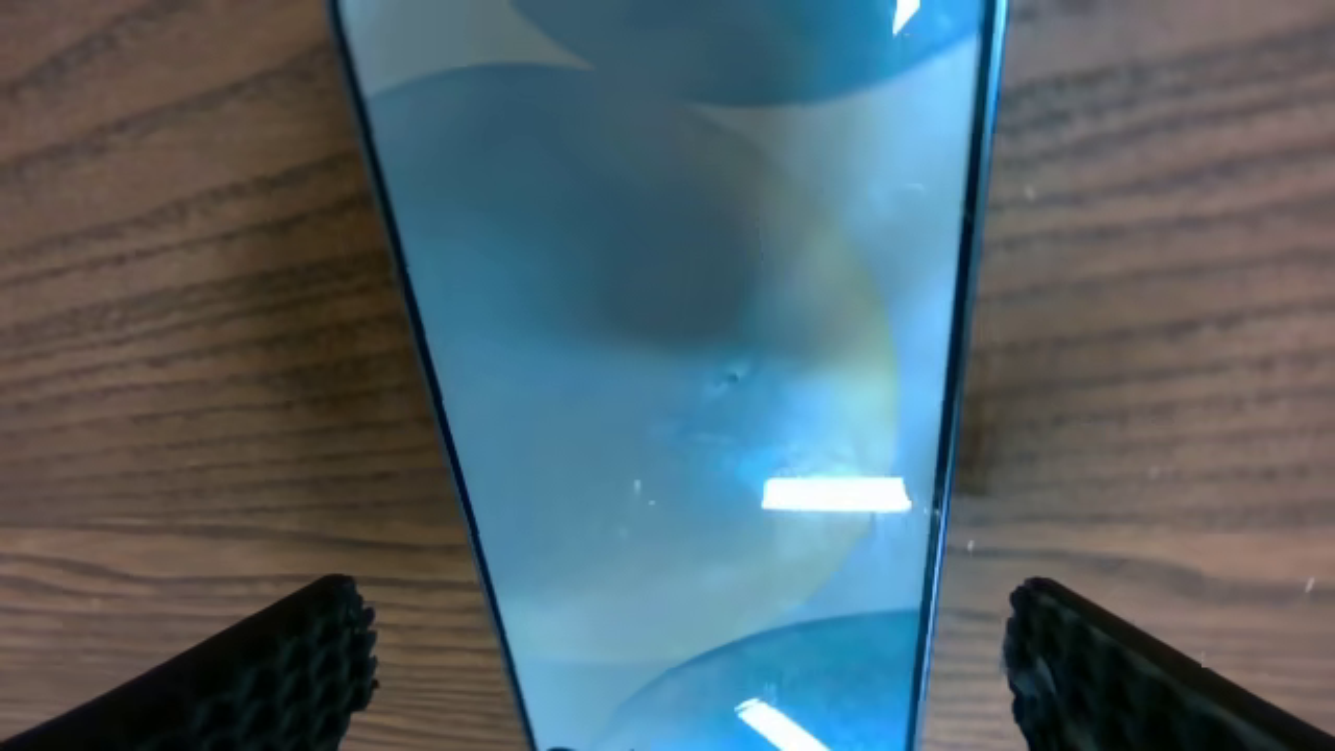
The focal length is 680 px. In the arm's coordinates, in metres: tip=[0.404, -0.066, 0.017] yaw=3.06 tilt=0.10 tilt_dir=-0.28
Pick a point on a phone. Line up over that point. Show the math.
Phone: at (689, 313)
Where the gripper would land: (672, 548)
Gap right in the image: about 0.002 m
Gap up in the image: about 0.040 m
Image right, in the arm's axes = (cos(yaw), sin(yaw)) = (cos(3.06), sin(3.06)) = (-0.997, 0.082)
Image up, in the arm's axes = (-sin(yaw), cos(yaw)) = (-0.082, -0.997)
Move = gap right * image right + gap up * image up = 0.002 * (-0.997, 0.082) + 0.040 * (-0.082, -0.997) = (-0.005, -0.040) m
New position = tip + move = (0.404, -0.066) + (-0.005, -0.040) = (0.399, -0.106) m
Distance to move = sqrt((-0.005)^2 + (-0.040)^2) = 0.040 m
Lined up to begin with (within 0.02 m)? 0.040 >= 0.02, so no
